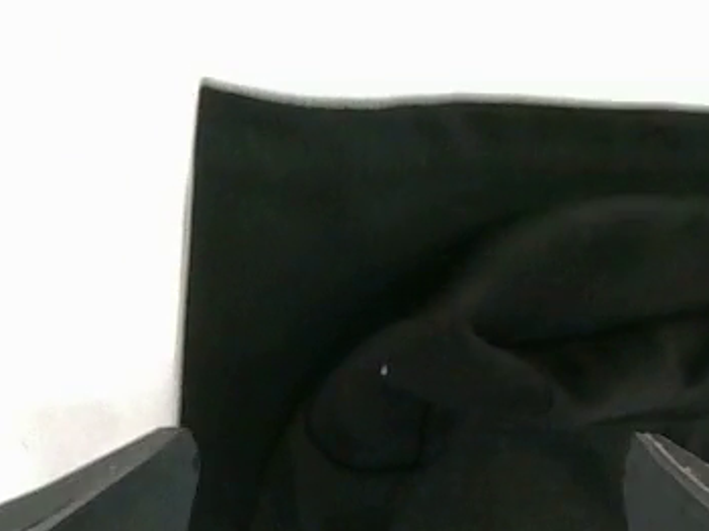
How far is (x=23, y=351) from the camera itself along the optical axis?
19.4cm

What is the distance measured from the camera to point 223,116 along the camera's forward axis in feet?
0.632

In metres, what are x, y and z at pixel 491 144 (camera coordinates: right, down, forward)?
(0.037, -0.031, 0.213)

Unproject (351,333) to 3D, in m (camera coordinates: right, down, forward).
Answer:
(0.000, 0.019, 0.216)

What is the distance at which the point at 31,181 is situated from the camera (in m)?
0.185

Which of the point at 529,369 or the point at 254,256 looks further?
the point at 529,369

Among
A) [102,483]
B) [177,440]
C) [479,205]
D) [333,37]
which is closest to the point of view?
[102,483]

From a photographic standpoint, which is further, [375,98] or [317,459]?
[317,459]

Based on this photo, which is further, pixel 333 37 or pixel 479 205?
pixel 479 205

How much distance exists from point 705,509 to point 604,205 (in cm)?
14.1

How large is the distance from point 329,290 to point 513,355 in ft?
0.197

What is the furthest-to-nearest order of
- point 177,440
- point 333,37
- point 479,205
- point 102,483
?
point 479,205
point 333,37
point 177,440
point 102,483

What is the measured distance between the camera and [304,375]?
21.6 cm

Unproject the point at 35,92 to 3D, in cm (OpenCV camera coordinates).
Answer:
(-6.7, -3.6, 18.1)

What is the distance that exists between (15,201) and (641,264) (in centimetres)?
17.0

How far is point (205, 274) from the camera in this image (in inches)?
7.92

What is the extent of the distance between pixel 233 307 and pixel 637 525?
11.3 centimetres

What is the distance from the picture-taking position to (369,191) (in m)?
0.207

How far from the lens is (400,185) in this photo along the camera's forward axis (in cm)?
20.9

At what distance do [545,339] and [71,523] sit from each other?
16.0 cm

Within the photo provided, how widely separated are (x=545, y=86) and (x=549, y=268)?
0.166 ft

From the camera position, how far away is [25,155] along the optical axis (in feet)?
0.601

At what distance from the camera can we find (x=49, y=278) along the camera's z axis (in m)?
0.191
